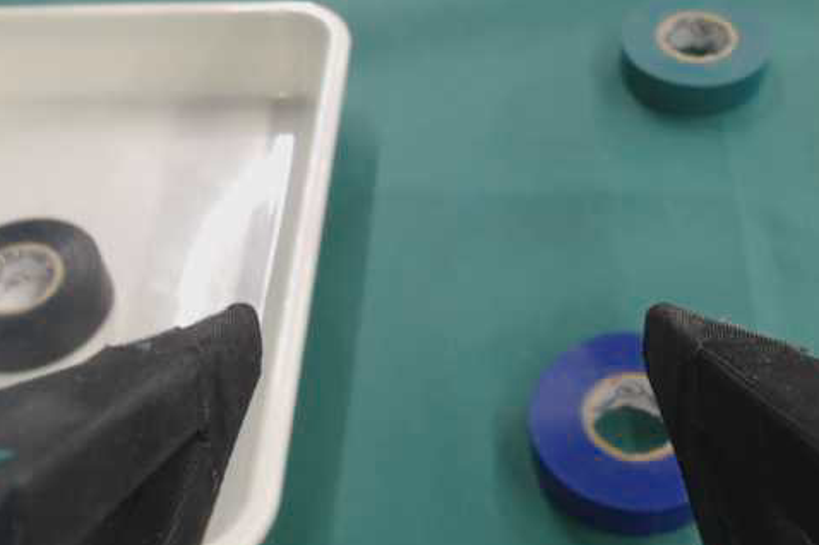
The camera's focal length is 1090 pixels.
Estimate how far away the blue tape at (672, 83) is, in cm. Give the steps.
Real size ≈ 6.7 cm
Edges: (624, 56), (768, 56)
Size in pixels = 768 − 624 = 144 px
Depth = focal length × real size ÷ size in pixels = 1090 × 6.7 ÷ 144 = 50.7 cm
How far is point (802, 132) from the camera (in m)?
0.503
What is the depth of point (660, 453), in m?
0.379
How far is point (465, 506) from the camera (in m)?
0.391
